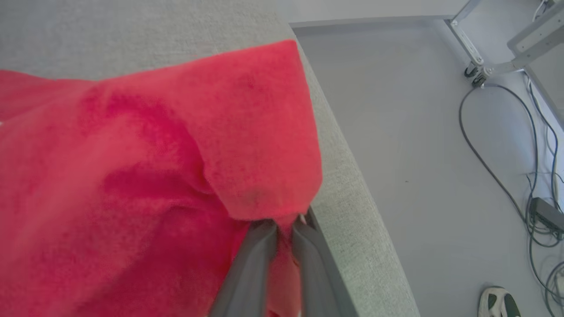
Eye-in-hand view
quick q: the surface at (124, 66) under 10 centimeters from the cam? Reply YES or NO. NO
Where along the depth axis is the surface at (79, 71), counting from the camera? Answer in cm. about 16.6 centimeters
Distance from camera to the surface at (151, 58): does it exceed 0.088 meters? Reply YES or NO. YES
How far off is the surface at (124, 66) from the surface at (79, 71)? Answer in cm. about 3.4 centimeters
